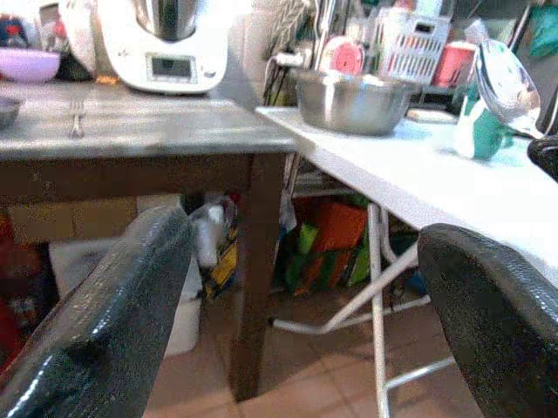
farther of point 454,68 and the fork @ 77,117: Point 454,68.
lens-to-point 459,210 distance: 0.401 metres.
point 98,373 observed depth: 0.056 metres.
